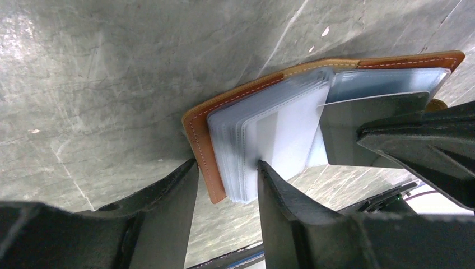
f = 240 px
The estimated depth of the card holder at (447, 60) from the camera is 12.5 cm.
In this image, the card holder at (447, 60) sits on the gripper's right.
